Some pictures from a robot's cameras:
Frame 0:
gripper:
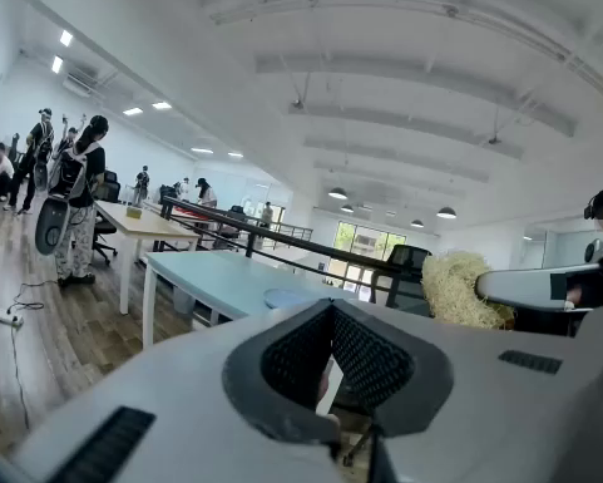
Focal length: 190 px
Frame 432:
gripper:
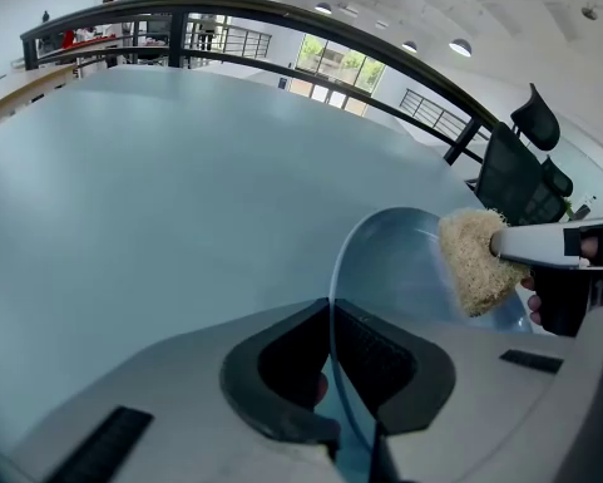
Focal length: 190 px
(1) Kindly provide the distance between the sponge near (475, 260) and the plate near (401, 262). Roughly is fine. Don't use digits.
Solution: seven centimetres
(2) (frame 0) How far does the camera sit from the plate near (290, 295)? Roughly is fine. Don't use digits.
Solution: one hundred two centimetres
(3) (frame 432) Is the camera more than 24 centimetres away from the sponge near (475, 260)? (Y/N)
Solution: N
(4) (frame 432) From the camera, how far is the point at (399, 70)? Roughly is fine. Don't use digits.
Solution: forty-seven centimetres
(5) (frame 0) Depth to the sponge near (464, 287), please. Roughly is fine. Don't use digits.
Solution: thirteen centimetres
